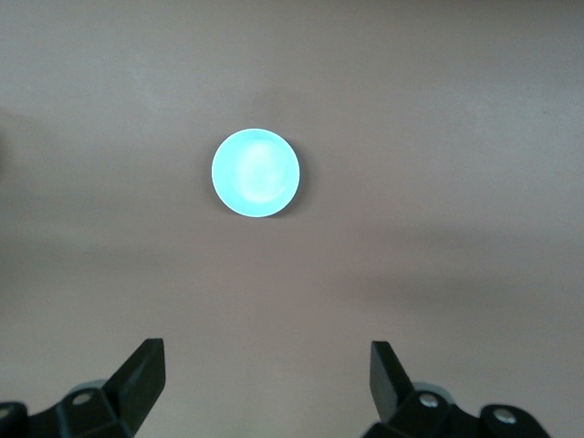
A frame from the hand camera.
camera-to-blue bowl located at (x=256, y=173) distance: 0.518 metres
distance from camera to the spot at pixel (x=341, y=192): 0.523 metres
camera range to the spot at pixel (x=79, y=220): 0.551 metres
the spot at pixel (x=488, y=66) range from camera: 0.478 metres
estimated 3D distance, the spot at pixel (x=488, y=66) to the blue bowl located at (x=256, y=173): 0.353 metres
